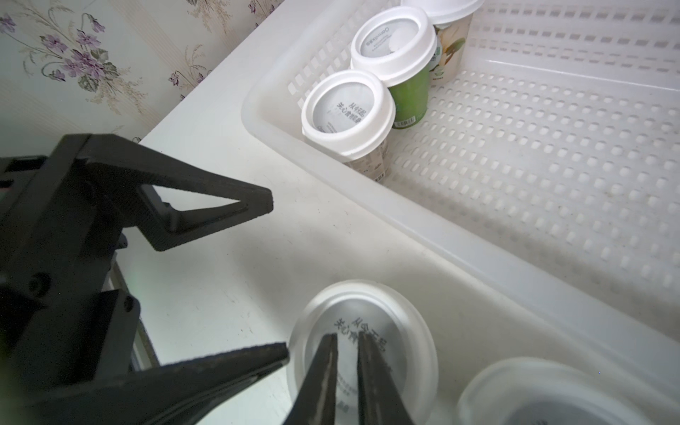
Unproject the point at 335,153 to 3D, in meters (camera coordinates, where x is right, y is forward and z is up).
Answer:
(-0.005, 0.175, 0.039)

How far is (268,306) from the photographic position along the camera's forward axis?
0.220 meters

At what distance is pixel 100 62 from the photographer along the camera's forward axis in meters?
0.403

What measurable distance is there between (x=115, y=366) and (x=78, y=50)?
0.525 m

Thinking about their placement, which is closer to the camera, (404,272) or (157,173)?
(157,173)

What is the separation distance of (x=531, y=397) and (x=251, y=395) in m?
0.190

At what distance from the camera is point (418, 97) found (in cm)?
22.4

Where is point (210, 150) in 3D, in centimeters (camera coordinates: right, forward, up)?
(-19.9, 36.2, 8.5)

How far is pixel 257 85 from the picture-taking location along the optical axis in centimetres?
19.1

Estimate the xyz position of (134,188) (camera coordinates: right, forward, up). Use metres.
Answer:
(-0.094, 0.108, 0.009)

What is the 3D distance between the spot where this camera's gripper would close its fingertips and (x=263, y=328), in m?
0.145

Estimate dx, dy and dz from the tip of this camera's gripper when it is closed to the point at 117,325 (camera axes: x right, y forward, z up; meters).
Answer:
(-0.097, 0.007, 0.005)

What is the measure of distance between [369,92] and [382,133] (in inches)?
1.44

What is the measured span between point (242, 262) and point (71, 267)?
169 mm

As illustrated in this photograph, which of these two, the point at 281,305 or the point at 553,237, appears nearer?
the point at 553,237

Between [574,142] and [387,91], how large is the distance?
0.163 metres

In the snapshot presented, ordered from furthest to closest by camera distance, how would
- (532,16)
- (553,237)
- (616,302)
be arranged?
(532,16) > (553,237) > (616,302)

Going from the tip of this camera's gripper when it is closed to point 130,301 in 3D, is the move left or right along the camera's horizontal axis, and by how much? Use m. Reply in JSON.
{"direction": "left", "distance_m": 0.102}

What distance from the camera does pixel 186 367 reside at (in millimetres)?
77

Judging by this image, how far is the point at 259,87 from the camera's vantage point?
18.9 centimetres

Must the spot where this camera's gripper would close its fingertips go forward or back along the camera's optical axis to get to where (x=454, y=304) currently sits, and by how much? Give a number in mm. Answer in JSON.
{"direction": "forward", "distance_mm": 80}

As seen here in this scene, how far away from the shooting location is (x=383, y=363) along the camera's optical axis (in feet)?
0.251

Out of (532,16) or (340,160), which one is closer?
(340,160)

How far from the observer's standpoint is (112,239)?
0.371 feet

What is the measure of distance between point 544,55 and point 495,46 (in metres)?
0.044

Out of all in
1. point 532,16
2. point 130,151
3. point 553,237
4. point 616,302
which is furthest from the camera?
point 532,16

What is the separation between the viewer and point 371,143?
17.3cm
